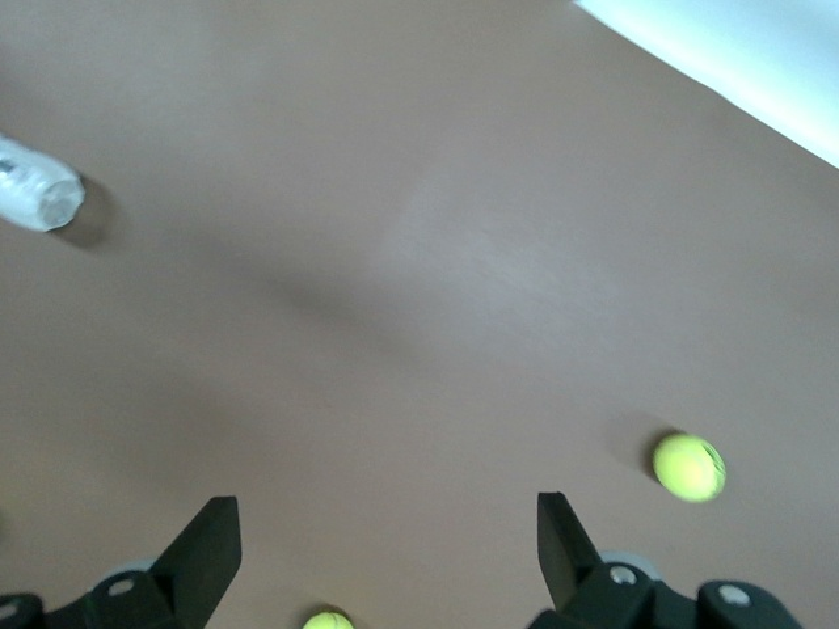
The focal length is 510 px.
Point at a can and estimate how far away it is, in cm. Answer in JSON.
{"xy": [39, 190], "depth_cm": 50.8}
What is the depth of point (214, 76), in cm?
54.5
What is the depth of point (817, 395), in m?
0.568
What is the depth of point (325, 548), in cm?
59.3
